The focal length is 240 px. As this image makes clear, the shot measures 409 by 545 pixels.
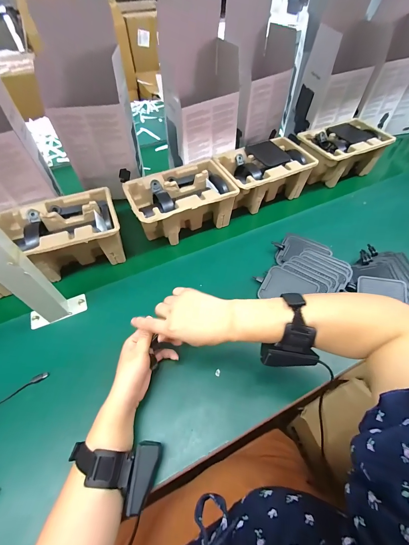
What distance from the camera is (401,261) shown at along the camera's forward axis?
499mm

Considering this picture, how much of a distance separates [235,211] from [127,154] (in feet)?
0.99

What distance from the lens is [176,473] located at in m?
0.33

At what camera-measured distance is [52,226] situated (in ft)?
1.64

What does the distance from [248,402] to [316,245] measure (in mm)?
352

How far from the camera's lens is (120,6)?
55.16 inches

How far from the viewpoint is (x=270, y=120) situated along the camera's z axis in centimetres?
68.6

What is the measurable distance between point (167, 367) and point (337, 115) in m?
0.81

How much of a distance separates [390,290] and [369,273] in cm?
5.0

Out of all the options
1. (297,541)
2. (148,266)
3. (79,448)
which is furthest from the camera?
(148,266)

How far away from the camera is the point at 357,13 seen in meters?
0.64

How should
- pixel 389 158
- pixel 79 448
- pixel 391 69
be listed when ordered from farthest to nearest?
pixel 389 158, pixel 391 69, pixel 79 448

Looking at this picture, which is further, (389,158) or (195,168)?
(389,158)

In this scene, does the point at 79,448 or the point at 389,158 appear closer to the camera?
the point at 79,448

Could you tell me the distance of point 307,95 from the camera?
2.235 feet

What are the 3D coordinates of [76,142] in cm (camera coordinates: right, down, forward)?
(-28.4, -29.0, 54.1)

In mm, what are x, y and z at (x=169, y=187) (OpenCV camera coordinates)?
(-79, -190, 544)

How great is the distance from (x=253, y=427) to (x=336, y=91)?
80.8 centimetres

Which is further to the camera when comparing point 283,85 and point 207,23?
point 283,85

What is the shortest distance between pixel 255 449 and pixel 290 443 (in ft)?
0.27

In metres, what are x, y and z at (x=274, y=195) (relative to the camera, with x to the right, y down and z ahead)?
(0.189, -0.208, 0.661)

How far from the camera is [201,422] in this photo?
37.0 centimetres

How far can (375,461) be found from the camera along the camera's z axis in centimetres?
18.3
